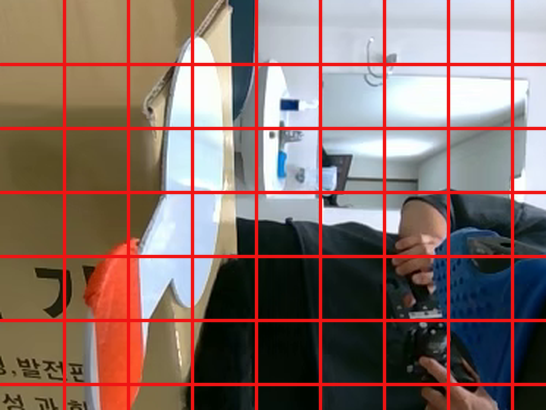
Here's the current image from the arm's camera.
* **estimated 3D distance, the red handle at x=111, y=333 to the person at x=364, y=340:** 89.7 cm
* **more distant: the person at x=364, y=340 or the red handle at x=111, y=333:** The person
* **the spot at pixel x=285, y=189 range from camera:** 264.0 cm
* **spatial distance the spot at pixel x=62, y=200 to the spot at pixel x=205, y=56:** 5.6 cm
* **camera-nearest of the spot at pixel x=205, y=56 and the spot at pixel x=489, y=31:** The spot at pixel x=205, y=56
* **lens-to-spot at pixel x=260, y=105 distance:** 228.8 cm
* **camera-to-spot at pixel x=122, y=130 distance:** 11.3 cm
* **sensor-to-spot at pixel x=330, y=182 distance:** 267.4 cm
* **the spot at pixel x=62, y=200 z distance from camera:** 12.3 cm
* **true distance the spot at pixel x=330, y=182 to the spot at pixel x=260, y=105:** 57.2 cm
